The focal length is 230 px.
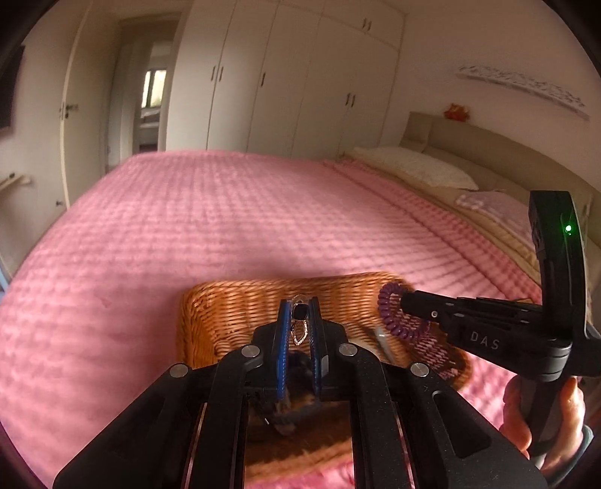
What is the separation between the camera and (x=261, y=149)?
1.888 m

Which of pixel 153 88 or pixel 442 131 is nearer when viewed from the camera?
pixel 442 131

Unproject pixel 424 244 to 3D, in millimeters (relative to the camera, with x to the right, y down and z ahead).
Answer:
(360, -12, 605)

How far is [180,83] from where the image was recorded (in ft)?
4.190

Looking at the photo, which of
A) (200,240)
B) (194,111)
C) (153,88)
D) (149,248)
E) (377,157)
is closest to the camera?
(149,248)

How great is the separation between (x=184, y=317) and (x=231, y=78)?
6.371 feet

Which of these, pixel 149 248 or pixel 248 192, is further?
pixel 248 192

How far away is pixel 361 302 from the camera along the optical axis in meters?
0.304

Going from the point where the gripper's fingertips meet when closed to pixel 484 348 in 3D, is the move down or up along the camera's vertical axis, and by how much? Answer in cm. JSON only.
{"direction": "down", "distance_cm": 1.8}

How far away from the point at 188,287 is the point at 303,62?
2.089 metres

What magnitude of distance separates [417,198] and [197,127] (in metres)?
1.685

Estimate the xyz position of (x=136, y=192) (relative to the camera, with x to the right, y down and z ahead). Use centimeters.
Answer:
(-46.3, -16.0, 51.7)

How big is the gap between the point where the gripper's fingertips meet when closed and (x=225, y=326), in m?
0.147

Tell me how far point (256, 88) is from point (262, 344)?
2.027 metres

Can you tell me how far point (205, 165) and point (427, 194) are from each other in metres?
0.993

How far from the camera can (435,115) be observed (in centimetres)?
151.6

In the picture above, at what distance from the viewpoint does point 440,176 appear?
955mm

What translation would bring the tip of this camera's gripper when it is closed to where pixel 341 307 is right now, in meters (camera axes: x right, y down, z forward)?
(0.053, 0.041, 0.161)

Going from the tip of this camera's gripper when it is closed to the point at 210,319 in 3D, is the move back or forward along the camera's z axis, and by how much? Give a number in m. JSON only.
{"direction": "forward", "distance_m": 0.096}

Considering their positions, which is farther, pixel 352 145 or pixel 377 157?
pixel 352 145

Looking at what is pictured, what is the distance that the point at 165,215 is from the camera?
44.0 cm

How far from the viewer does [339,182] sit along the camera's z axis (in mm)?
982

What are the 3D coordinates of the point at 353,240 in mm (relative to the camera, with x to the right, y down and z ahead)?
(120, -19, 519)

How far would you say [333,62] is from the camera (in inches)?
62.87

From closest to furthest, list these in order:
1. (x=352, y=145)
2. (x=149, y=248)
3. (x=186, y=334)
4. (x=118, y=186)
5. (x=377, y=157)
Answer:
(x=186, y=334)
(x=149, y=248)
(x=118, y=186)
(x=377, y=157)
(x=352, y=145)

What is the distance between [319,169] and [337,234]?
0.740 metres

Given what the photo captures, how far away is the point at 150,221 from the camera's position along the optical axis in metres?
0.408
